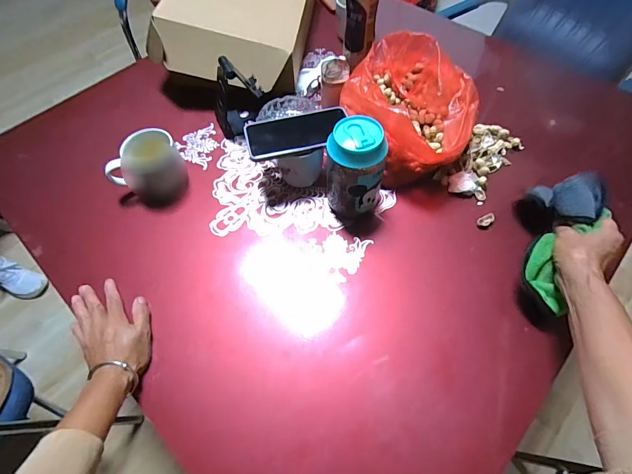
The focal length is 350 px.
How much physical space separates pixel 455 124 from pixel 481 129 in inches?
4.99

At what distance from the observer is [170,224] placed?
57.0 centimetres

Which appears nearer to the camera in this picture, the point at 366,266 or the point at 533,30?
the point at 366,266

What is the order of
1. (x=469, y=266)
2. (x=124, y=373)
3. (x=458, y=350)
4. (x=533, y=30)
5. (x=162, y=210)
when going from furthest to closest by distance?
(x=533, y=30) > (x=162, y=210) > (x=469, y=266) > (x=458, y=350) > (x=124, y=373)

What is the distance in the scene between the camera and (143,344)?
1.467 ft

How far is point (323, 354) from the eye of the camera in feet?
1.48

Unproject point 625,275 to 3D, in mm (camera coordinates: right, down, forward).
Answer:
(1152, 143, 1286)

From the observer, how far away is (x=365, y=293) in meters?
0.50

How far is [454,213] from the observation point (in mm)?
558

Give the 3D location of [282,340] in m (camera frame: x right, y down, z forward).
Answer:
(-0.045, 0.137, 0.456)

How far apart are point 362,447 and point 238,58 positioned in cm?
65.2

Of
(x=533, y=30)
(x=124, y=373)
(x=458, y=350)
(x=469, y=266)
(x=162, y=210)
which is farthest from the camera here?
(x=533, y=30)

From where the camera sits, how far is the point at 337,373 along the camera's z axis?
44.0cm

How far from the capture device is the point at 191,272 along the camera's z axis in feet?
1.69

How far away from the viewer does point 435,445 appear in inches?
15.69

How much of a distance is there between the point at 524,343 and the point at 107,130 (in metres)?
0.80

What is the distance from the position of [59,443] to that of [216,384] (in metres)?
0.16

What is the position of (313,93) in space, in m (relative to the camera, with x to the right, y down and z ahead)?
(-0.005, -0.282, 0.682)

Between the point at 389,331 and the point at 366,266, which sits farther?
the point at 366,266

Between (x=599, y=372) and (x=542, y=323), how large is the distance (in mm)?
145

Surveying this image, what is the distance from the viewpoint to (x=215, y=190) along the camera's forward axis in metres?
0.60

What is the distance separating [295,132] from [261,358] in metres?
0.33

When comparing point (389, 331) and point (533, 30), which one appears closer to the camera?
point (389, 331)
